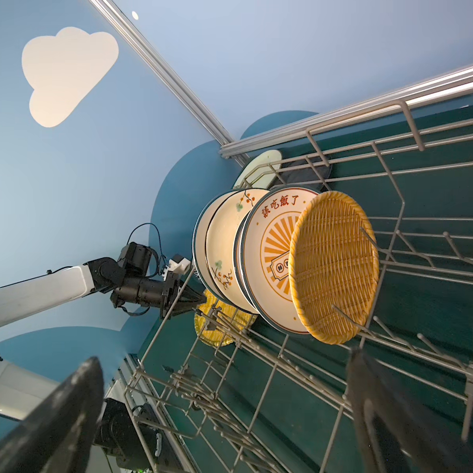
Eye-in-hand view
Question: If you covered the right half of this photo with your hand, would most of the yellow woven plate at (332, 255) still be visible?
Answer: no

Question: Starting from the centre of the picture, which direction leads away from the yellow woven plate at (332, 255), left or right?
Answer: left

